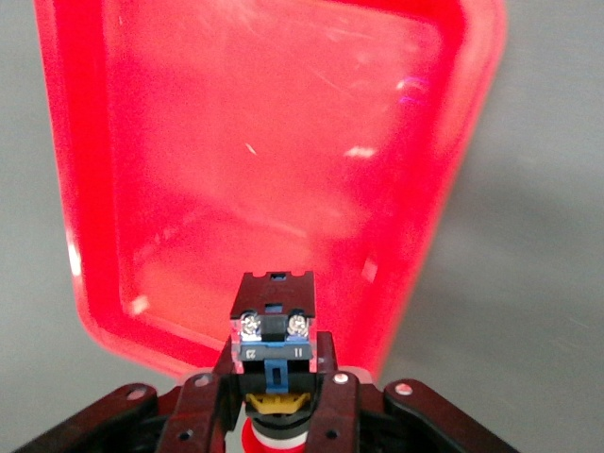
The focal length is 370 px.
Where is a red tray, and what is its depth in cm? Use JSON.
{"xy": [238, 137], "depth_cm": 24.6}
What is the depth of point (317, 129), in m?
0.230
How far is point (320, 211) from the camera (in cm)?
25.1
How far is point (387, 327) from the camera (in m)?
0.251
